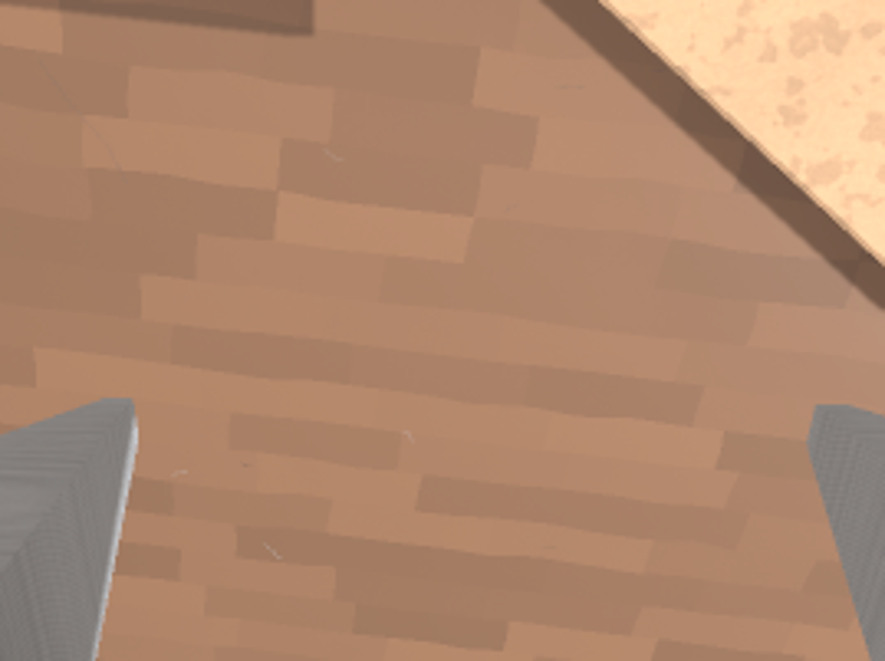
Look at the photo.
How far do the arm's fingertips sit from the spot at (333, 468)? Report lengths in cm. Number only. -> 9.0
